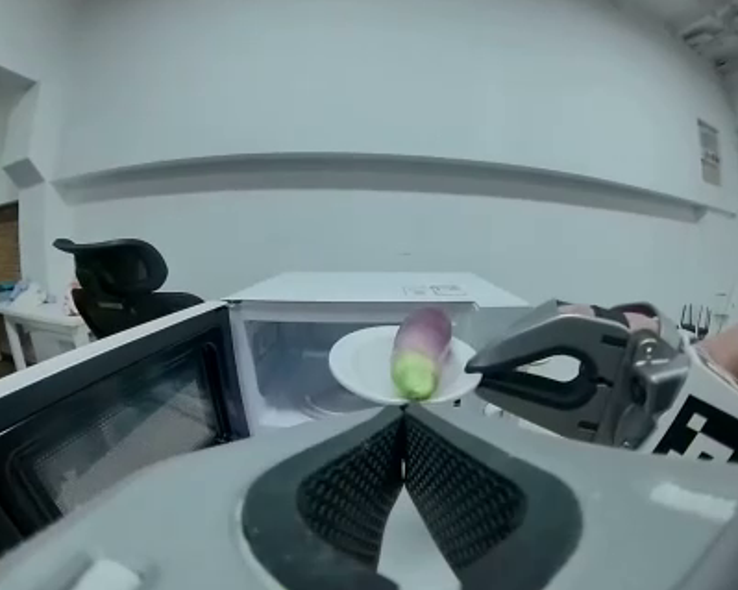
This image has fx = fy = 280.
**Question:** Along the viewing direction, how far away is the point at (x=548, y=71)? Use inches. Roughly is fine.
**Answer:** 43 inches

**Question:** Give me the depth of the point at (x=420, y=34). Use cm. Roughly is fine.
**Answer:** 108 centimeters

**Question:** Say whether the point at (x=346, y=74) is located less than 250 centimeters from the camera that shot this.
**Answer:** yes

